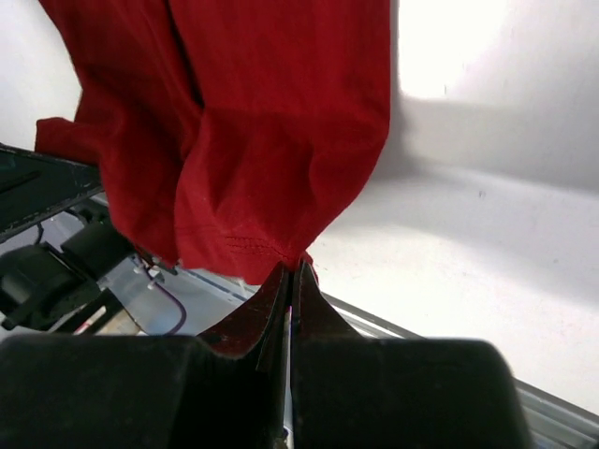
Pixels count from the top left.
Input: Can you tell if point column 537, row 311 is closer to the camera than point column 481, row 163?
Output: No
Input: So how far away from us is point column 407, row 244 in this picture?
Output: 21 cm
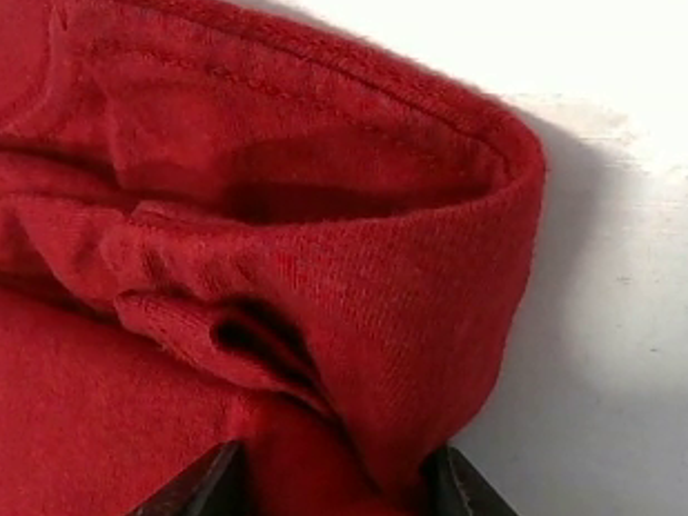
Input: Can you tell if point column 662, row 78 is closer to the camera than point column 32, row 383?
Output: Yes
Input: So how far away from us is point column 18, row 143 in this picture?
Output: 17 cm
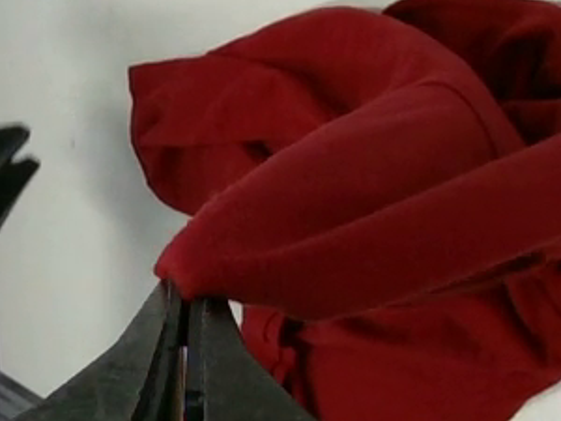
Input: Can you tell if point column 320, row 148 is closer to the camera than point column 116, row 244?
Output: Yes
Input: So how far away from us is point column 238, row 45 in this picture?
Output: 53 cm
